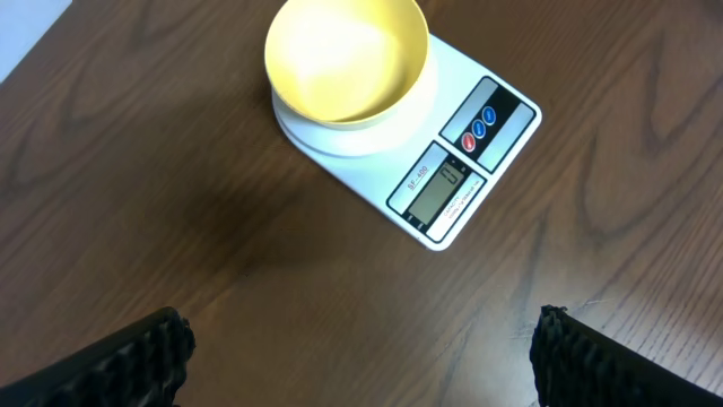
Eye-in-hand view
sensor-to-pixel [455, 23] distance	347 mm.
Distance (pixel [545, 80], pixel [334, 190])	213 mm.
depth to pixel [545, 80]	327 mm.
